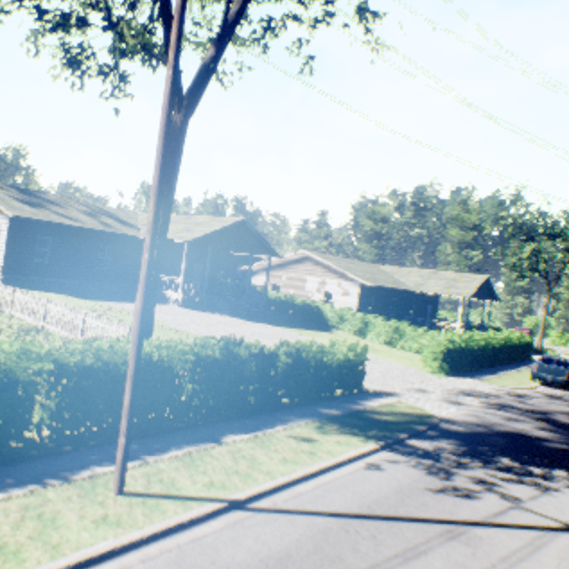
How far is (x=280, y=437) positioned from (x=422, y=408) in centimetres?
870

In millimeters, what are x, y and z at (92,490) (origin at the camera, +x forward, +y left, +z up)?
(9422, 3294, -3492)

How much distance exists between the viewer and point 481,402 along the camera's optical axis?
25.9m

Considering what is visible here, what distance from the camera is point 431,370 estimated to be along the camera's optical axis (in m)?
32.7

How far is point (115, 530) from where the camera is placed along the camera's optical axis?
8.26 meters

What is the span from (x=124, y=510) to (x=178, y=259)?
35.3 meters

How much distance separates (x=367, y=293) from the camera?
4954 cm

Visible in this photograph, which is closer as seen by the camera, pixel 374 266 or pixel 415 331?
pixel 415 331

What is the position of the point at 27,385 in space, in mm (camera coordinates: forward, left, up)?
(10247, 4894, -1917)

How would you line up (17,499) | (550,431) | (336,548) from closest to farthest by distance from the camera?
(17,499) → (336,548) → (550,431)

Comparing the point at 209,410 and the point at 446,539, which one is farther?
the point at 209,410

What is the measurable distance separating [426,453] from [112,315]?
15.9 meters

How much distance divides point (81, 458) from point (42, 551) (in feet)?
11.9

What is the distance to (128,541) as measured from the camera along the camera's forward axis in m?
8.04

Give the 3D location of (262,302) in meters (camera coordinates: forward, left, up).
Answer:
(45.15, 2.07, -1.35)

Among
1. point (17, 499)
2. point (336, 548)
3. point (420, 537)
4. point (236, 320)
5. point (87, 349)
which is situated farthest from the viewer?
point (236, 320)

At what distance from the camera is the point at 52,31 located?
13799 mm

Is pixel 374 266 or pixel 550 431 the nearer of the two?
pixel 550 431

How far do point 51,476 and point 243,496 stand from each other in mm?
3442

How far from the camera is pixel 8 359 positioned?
1009 centimetres

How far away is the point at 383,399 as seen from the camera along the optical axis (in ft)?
74.2

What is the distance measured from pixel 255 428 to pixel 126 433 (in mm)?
6308

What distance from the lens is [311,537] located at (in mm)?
9716
